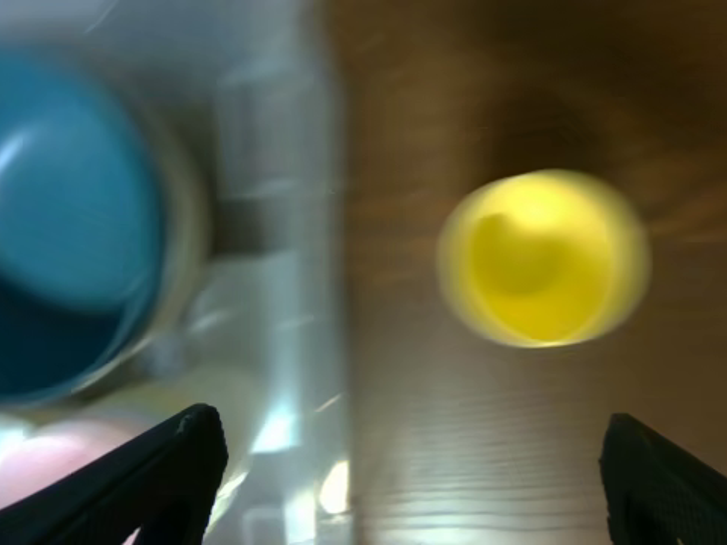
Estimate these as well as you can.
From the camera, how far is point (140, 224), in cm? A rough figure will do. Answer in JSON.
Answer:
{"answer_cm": 30}
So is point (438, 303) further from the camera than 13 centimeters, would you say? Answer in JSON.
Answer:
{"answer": true}
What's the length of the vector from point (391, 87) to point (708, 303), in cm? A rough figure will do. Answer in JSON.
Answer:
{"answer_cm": 23}
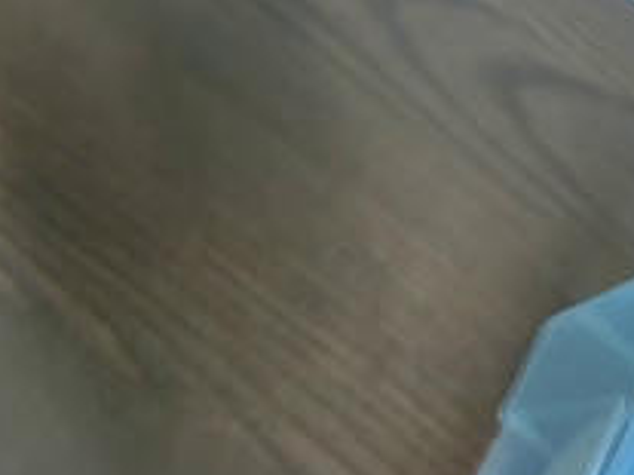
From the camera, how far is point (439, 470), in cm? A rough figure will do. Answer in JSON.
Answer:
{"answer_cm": 50}
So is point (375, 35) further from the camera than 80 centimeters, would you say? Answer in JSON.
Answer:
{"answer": false}
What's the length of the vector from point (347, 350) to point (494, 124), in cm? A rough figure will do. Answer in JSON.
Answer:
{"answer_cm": 16}
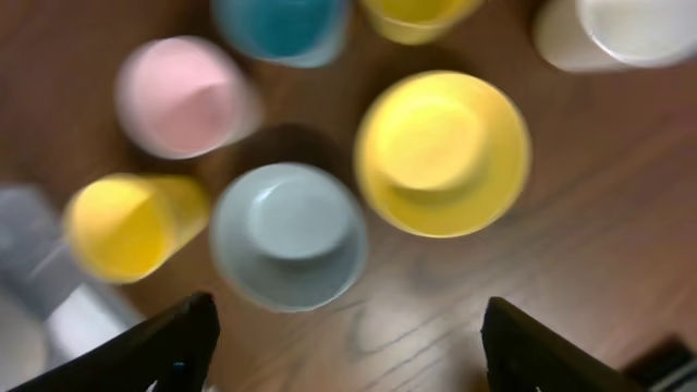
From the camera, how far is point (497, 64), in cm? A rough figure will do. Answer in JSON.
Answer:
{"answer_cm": 28}
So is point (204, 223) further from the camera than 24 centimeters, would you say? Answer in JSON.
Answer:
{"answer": true}
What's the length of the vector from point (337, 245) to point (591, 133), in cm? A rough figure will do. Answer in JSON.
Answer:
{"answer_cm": 23}
